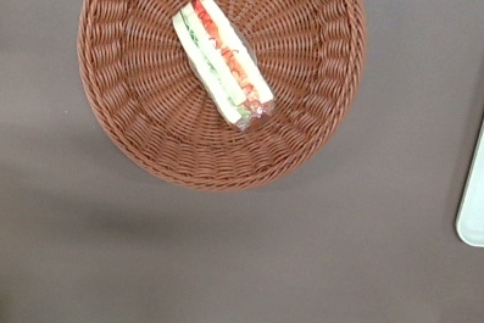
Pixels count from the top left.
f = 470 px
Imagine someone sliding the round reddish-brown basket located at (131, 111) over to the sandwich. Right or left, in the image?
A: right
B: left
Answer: A
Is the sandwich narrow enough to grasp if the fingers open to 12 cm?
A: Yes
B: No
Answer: A
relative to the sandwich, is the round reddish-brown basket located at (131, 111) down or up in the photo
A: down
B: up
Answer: A
